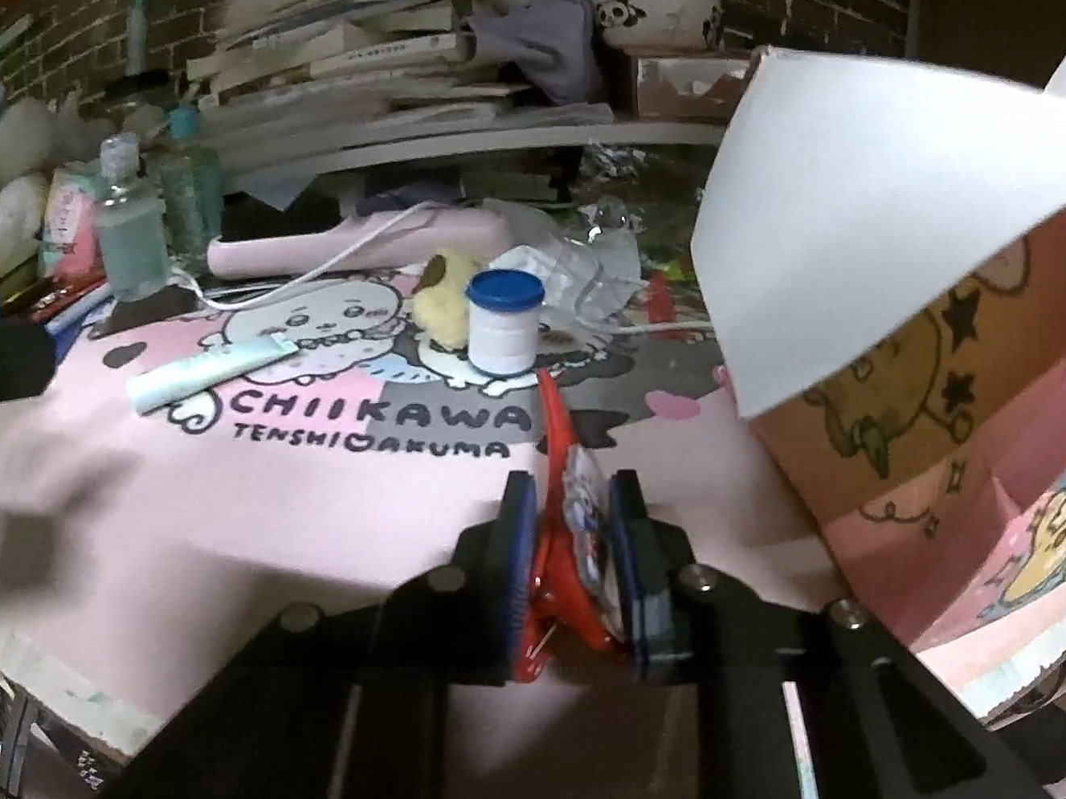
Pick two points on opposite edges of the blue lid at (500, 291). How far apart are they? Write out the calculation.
Physical size ≈ 3.0 cm
Opposite edges: (466, 291), (544, 291)
Apparent size = 544 − 466 = 78 px
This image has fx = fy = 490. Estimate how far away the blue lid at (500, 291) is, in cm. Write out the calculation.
Depth = focal length × physical size ÷ apparent size = 490 × 3.0 ÷ 78 = 18.8 cm
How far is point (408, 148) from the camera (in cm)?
27.8
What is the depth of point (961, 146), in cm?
4.9
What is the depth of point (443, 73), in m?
0.318
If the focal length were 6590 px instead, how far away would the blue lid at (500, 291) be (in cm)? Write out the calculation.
Depth = focal length × physical size ÷ apparent size = 6590 × 3.0 ÷ 78 = 253.5 cm
